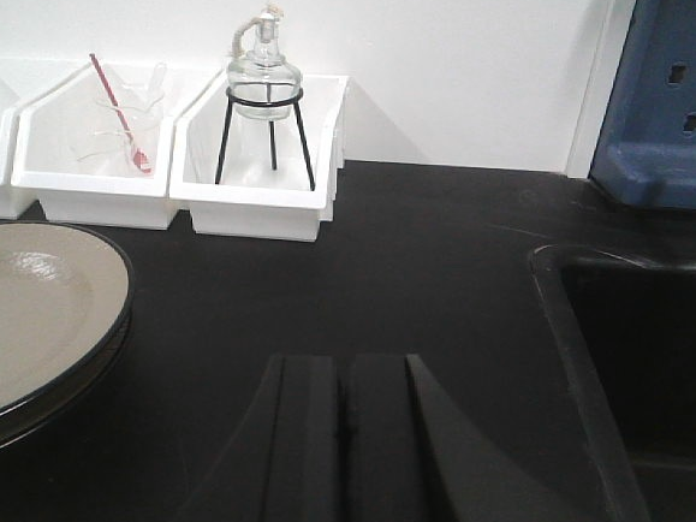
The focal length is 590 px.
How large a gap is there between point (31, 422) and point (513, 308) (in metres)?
0.385

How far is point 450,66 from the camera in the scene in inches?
28.25

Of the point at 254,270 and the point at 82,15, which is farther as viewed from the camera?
the point at 82,15

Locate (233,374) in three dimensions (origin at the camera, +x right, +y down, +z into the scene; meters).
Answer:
(-0.087, 0.087, 0.458)

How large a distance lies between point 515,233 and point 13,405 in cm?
49.2

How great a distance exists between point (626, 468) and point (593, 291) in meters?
0.250

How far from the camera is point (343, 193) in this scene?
712 mm

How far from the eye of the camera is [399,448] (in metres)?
0.093

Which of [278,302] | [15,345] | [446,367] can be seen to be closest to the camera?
[15,345]

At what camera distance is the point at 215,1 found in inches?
27.39

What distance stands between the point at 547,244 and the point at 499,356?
0.193m

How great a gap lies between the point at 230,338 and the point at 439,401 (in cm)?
40.8

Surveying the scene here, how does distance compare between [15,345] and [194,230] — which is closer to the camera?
[15,345]

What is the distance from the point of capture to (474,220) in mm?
668

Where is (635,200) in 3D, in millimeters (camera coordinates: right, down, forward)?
(321, -68, 669)

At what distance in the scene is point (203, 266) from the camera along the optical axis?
574mm

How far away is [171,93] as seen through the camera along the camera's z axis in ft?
2.430

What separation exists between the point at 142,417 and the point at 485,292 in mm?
313

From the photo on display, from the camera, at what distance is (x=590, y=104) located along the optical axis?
720 millimetres

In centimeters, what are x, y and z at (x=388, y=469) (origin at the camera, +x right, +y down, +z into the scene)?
(0.6, 3.0, 8.8)

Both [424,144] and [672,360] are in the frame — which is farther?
[424,144]

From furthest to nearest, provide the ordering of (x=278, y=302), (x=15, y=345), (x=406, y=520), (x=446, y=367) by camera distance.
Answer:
(x=278, y=302) > (x=446, y=367) > (x=15, y=345) > (x=406, y=520)

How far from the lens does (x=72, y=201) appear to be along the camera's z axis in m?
0.609
